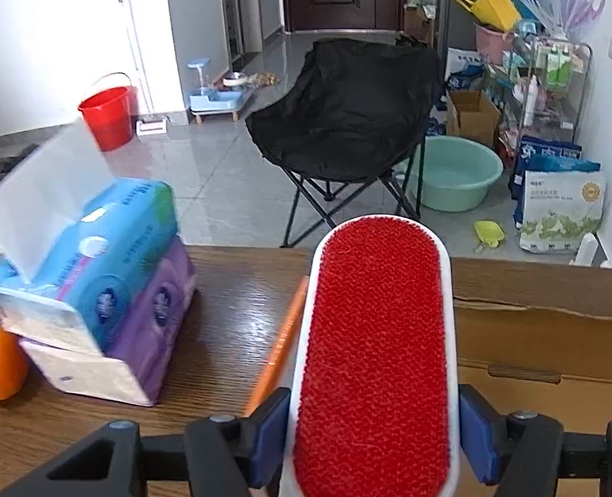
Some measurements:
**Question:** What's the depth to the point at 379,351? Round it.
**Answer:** Somewhere near 14 centimeters.

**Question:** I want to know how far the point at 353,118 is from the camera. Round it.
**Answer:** Somewhere near 151 centimeters.

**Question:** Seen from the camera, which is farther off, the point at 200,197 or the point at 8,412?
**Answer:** Farther: the point at 200,197

